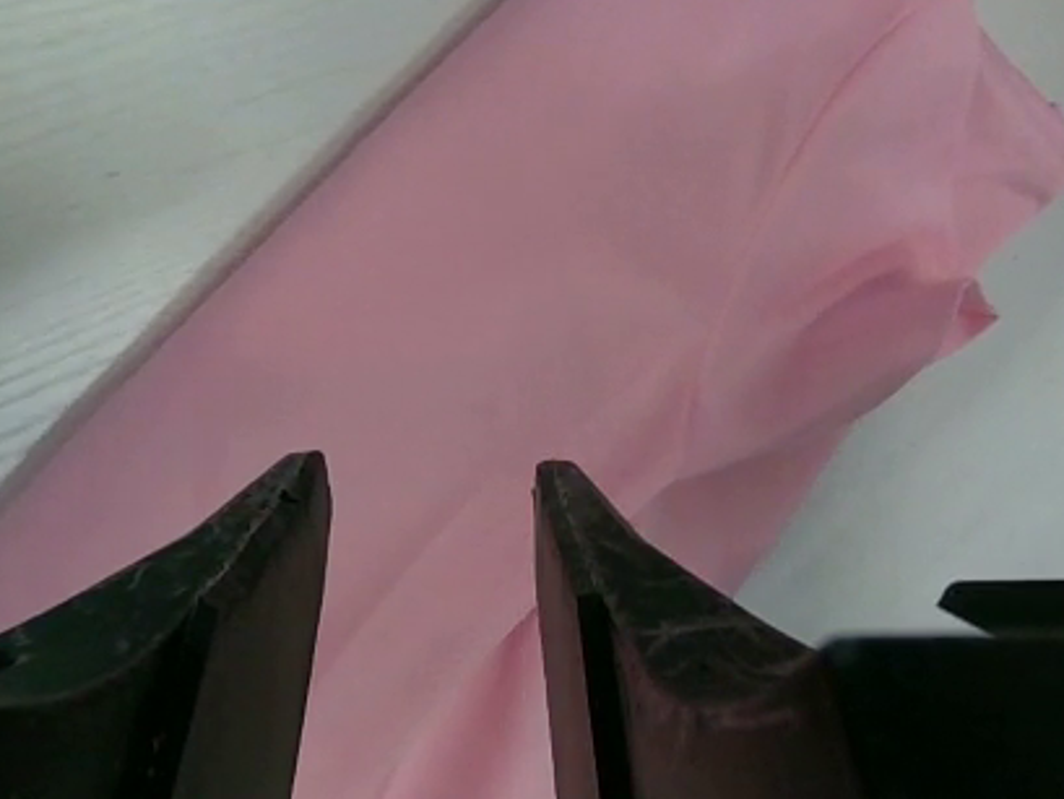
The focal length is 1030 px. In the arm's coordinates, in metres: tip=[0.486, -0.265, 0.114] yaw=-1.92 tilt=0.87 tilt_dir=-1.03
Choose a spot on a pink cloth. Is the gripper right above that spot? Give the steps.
Pink cloth: at (688, 206)
Going straight down, the gripper lands at: (196, 363)
Error right in the picture ~ 0.148 m
Error up in the picture ~ 0.025 m
Picture right, in the arm's axes = (cos(yaw), sin(yaw)) = (cos(-1.92), sin(-1.92)) = (-0.342, -0.940)
Picture up, in the arm's axes = (-sin(yaw), cos(yaw)) = (0.940, -0.342)
Move = error right * picture right + error up * picture up = 0.148 * (-0.342, -0.940) + 0.025 * (0.940, -0.342) = (-0.027, -0.148) m
Target = tip + move = (0.486, -0.265) + (-0.027, -0.148) = (0.459, -0.413) m
Distance to move = sqrt((-0.027)**2 + (-0.148)**2) = 0.150 m
Lined up (within 0.02 m)? 0.150 >= 0.02, so no
